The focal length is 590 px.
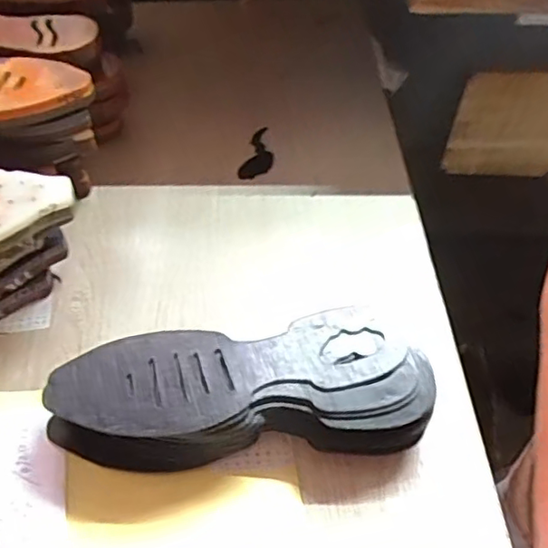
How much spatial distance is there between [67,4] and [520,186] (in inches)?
40.96

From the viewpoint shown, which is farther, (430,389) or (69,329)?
(69,329)

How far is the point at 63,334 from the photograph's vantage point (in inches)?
21.85

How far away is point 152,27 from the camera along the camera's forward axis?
85.9 cm

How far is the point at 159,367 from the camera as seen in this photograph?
46.8cm

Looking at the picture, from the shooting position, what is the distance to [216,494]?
17.53 inches

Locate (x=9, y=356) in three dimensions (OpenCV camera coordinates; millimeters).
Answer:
(-251, 78, 538)

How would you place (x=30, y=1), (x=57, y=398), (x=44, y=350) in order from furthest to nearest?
(x=30, y=1) → (x=44, y=350) → (x=57, y=398)

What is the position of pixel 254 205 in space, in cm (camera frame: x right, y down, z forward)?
(-2.4, -7.9, 67.9)

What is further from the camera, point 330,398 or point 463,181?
point 463,181

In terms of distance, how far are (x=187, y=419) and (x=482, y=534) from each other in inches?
9.24

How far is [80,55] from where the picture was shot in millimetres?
628

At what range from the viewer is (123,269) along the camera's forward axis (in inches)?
24.35

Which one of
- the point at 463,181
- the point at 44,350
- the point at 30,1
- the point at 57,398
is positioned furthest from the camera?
the point at 463,181

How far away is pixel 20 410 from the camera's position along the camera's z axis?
48.9 centimetres

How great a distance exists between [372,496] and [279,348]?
0.443 feet

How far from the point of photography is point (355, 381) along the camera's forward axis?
46.6cm

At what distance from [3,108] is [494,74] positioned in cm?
92.2

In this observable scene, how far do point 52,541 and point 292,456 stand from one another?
0.194 meters

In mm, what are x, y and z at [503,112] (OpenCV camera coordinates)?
(453, -319, 1208)

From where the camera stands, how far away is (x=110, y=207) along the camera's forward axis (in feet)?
2.239

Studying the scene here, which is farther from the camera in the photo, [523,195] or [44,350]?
[523,195]

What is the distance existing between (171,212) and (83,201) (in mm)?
109
